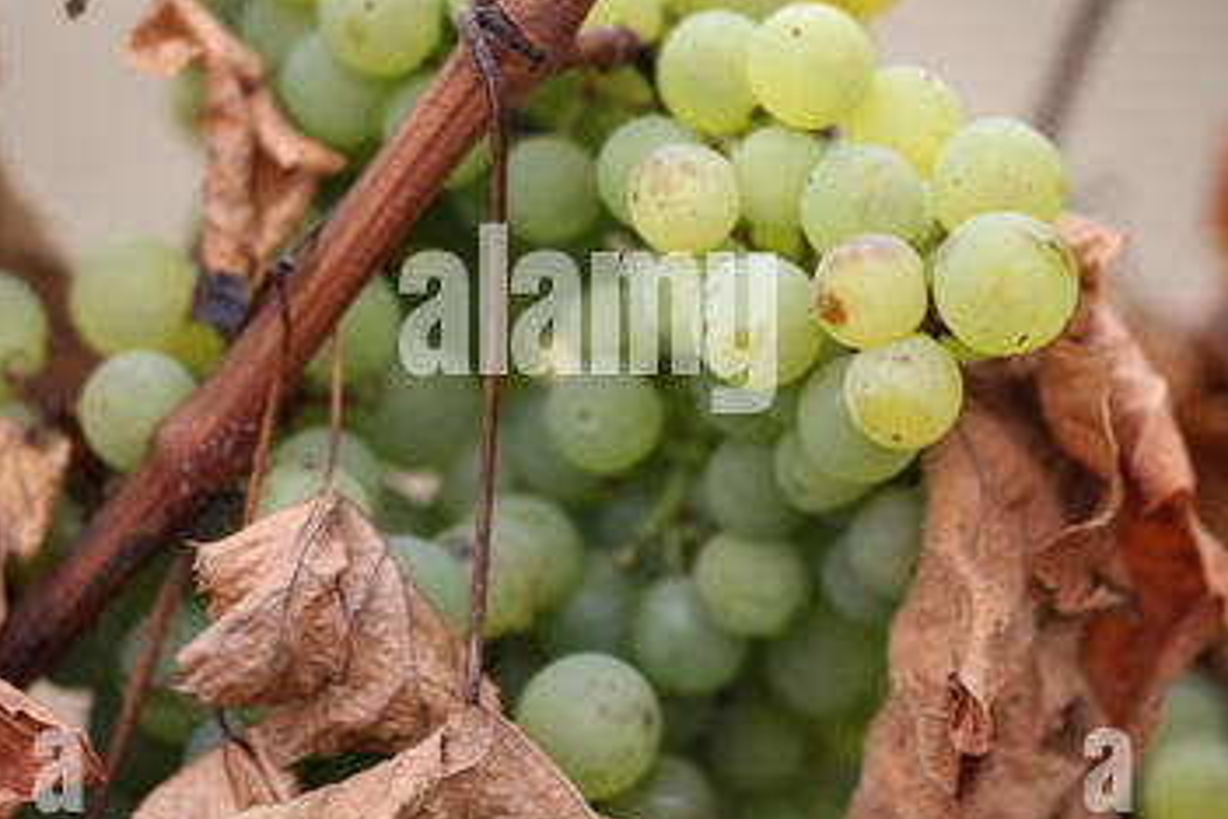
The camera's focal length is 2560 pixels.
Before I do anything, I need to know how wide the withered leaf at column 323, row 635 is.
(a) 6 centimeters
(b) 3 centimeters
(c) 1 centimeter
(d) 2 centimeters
b
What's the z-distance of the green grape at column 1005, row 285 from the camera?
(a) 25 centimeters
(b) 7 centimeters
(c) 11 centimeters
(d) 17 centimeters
a
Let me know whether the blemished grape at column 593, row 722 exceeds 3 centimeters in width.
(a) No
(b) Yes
a
